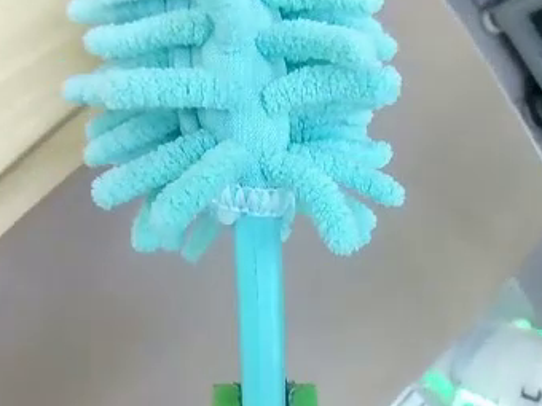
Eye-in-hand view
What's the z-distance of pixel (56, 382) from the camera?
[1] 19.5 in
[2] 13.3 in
1

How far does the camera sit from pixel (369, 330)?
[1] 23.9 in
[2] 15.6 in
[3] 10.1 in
1

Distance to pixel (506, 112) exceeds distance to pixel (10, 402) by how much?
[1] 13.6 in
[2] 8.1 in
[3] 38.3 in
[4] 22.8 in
2

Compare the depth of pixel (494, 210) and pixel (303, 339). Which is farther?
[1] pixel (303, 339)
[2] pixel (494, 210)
2

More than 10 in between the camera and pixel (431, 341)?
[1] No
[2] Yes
2

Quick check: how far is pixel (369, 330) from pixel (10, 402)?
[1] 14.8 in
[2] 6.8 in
1

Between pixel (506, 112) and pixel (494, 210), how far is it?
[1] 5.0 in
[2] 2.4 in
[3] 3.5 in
1

